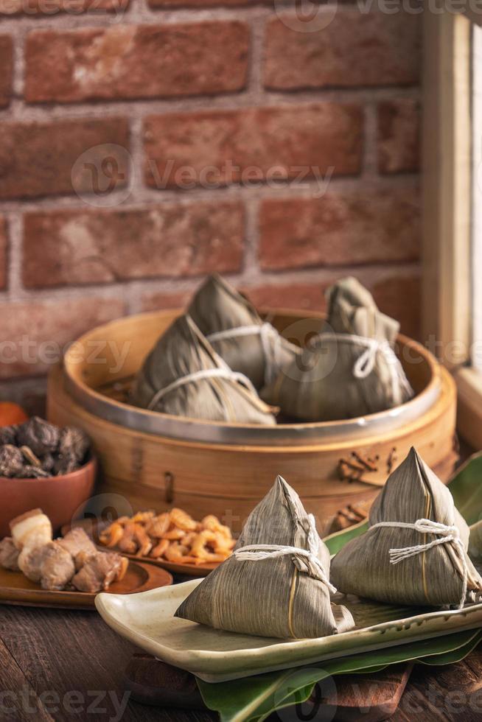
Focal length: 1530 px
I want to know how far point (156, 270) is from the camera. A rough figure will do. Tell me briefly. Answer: Around 117 cm.
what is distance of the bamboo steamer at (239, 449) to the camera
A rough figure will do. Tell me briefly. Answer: Depth: 94 cm.
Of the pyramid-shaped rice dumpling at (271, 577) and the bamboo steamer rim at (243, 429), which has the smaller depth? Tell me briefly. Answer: the pyramid-shaped rice dumpling
